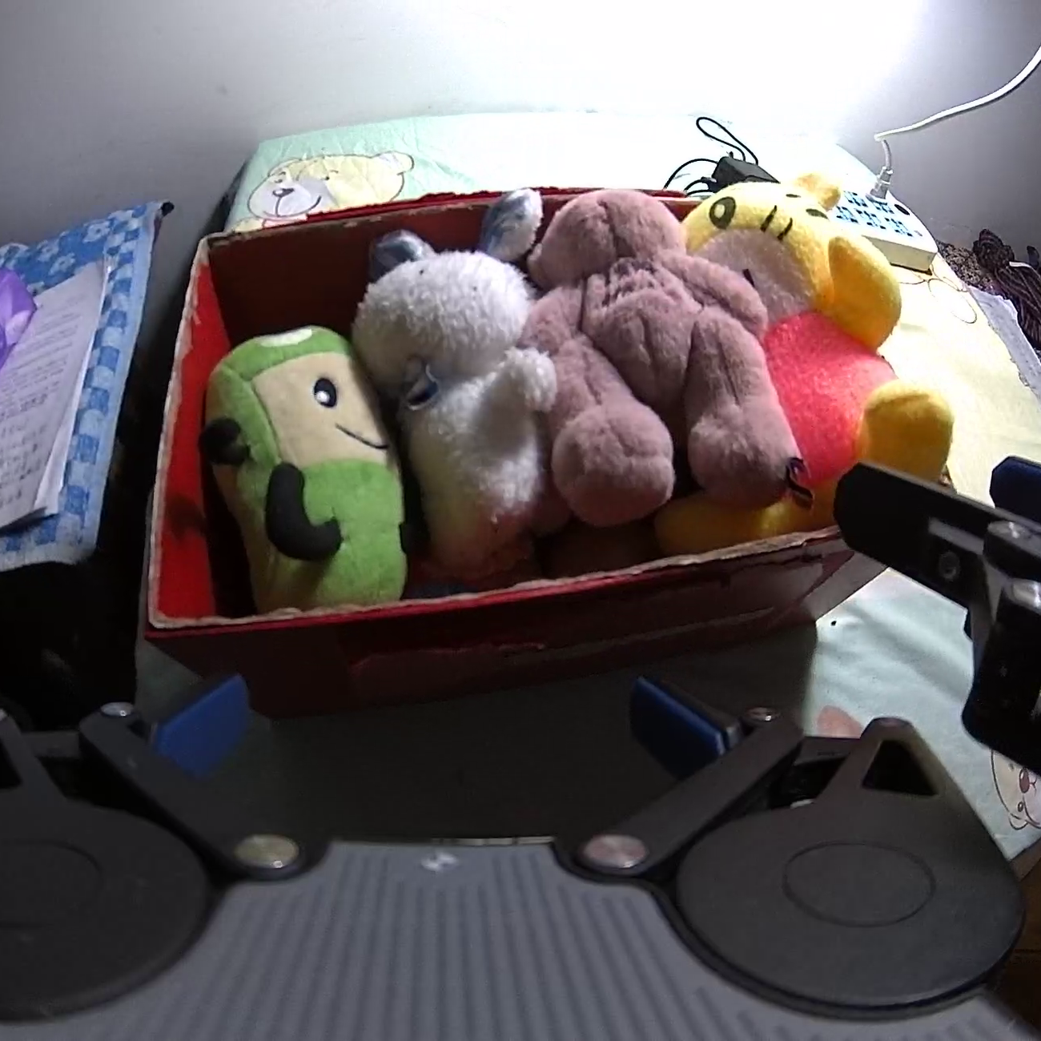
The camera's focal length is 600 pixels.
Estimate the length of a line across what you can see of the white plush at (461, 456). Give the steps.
Physical size ≈ 12.7 cm
Opposite edges: (444, 253), (472, 576)
Size in pixels = √((472 - 444)² + (576 - 253)²) = 324 px
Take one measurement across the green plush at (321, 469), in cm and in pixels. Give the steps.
Physical size ≈ 6.5 cm
Opposite edges: (226, 501), (392, 446)
Size in pixels = √((392 - 226)² + (501 - 446)²) = 175 px
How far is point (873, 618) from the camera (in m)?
0.282
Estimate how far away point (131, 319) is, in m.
0.442
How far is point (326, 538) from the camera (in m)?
0.185
